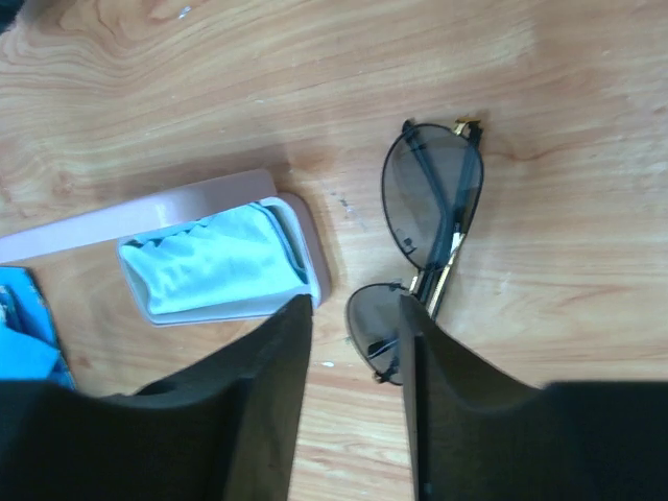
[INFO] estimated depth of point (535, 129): 18 centimetres
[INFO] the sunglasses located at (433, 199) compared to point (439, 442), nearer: point (439, 442)
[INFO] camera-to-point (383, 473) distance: 29 centimetres
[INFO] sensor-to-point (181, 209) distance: 19 centimetres
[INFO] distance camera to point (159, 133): 29 centimetres
